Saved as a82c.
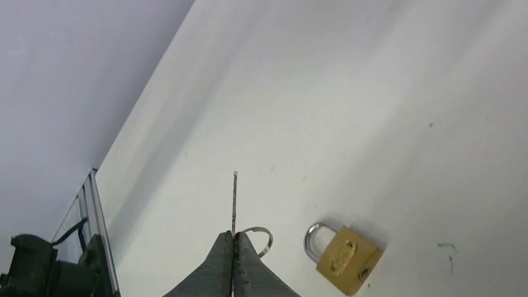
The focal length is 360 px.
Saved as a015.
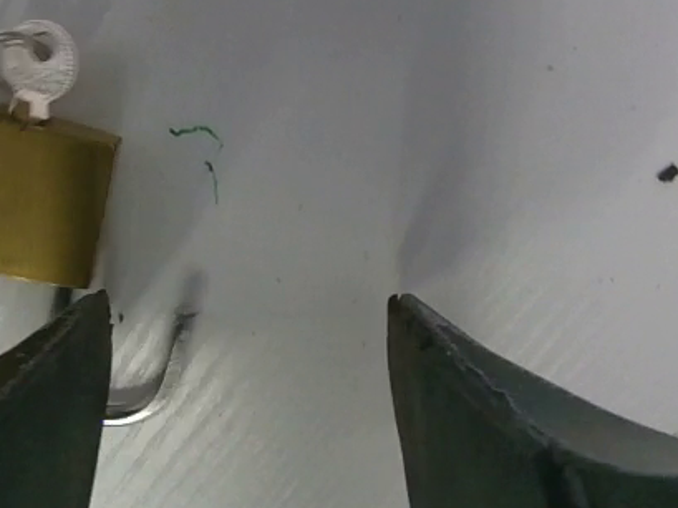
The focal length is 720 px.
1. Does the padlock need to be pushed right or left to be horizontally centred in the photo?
right
